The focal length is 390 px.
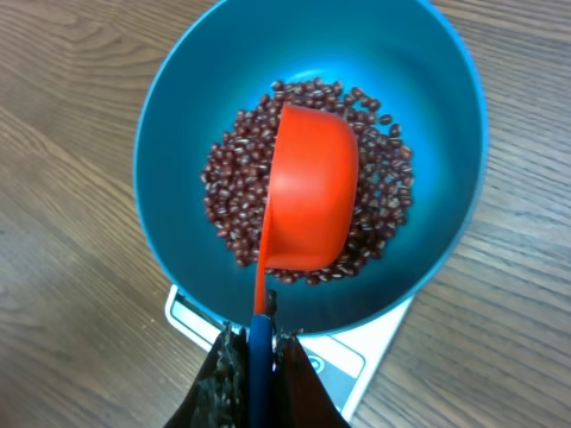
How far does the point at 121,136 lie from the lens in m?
0.34

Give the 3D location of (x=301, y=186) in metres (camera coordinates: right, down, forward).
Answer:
(0.006, -0.011, 0.148)

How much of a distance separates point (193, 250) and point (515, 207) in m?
0.19

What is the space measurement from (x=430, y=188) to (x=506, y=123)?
78 millimetres

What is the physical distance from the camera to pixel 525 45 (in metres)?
0.23

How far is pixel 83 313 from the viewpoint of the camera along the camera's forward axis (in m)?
0.34

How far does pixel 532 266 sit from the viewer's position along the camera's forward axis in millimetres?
223

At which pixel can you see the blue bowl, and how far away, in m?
(161, 131), 0.212 m

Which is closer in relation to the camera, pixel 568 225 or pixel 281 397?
pixel 281 397

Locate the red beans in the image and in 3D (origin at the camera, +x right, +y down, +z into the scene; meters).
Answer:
(232, 189), at (-0.032, -0.015, 0.229)

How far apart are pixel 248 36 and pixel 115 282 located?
23.7 cm

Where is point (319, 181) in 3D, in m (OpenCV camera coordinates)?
(0.013, -0.013, 0.150)

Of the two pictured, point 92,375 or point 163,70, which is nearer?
point 163,70

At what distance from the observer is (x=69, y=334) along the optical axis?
34.7 centimetres

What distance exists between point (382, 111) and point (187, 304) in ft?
0.62

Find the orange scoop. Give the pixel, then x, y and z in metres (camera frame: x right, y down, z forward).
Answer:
(308, 184), at (0.009, -0.011, 0.149)

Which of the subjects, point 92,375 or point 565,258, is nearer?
point 565,258

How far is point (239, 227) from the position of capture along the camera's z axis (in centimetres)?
22.1

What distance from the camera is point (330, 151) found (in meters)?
0.15

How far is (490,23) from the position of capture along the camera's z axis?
240 mm
